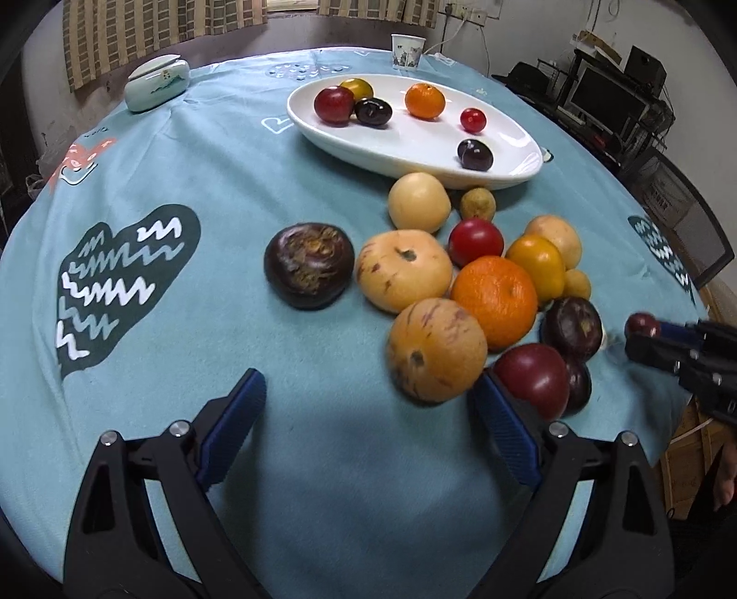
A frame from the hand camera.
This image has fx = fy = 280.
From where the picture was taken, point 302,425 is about 10 cm away.
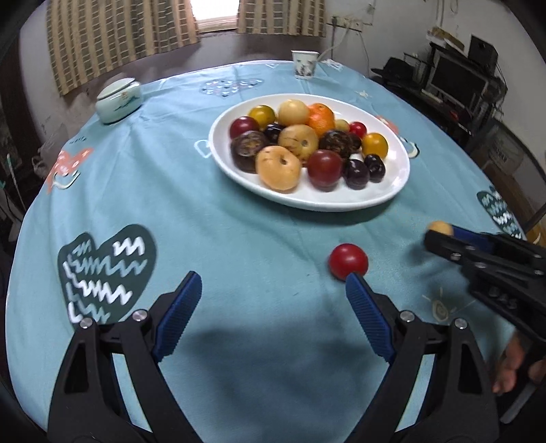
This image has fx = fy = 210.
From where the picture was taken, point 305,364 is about 12 cm away.
